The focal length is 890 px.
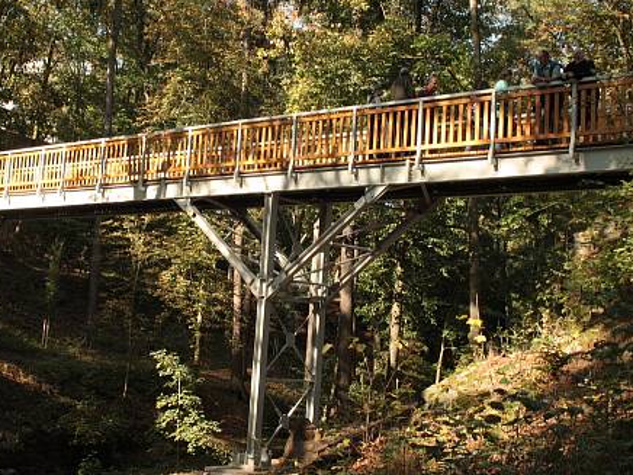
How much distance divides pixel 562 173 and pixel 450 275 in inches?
607

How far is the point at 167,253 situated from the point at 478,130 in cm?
1270

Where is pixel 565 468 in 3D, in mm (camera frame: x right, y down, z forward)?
(1477, 1375, 5473)

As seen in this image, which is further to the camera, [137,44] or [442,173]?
[137,44]

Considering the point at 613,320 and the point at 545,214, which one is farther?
the point at 545,214

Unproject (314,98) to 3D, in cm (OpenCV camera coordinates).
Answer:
(-5, -303, 1928)

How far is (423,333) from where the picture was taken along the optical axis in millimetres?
25484

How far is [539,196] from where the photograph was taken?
22049 millimetres

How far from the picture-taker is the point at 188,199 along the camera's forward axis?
13747mm

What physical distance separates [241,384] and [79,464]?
583 centimetres

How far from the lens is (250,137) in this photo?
1308 centimetres

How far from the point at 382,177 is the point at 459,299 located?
15573 mm

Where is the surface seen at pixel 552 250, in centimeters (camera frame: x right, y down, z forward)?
(642, 35, 2488)

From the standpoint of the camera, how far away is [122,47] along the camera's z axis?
3290cm

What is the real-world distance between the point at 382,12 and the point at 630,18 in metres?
13.0

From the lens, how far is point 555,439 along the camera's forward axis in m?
6.04

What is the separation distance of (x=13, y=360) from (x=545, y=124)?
17.3 m

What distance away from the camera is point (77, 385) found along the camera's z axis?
22164 mm

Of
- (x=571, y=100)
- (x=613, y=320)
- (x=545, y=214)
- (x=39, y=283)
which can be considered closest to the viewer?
(x=613, y=320)

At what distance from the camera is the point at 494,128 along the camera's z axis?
34.6 ft

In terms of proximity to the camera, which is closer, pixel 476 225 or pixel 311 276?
pixel 311 276

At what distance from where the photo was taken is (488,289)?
2632 cm

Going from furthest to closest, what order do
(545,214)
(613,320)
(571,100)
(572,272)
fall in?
(545,214) → (572,272) → (571,100) → (613,320)
